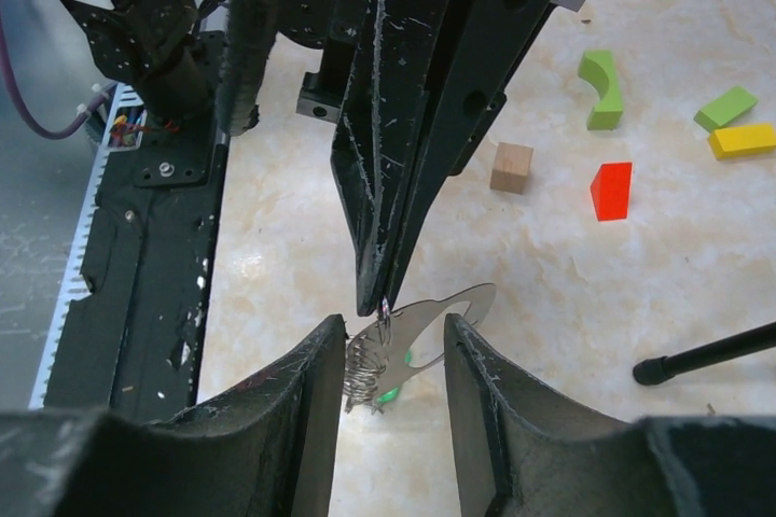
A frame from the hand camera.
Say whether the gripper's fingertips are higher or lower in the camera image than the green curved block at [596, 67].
Lower.
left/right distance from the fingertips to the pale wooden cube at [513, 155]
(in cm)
Right 9.4 centimetres.
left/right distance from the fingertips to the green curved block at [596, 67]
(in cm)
Right 18.4 centimetres.
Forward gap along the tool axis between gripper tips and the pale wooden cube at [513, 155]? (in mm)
~243 millimetres.
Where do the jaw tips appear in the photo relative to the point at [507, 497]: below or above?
Above.
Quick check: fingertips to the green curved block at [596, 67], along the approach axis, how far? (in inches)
~13.5 inches.
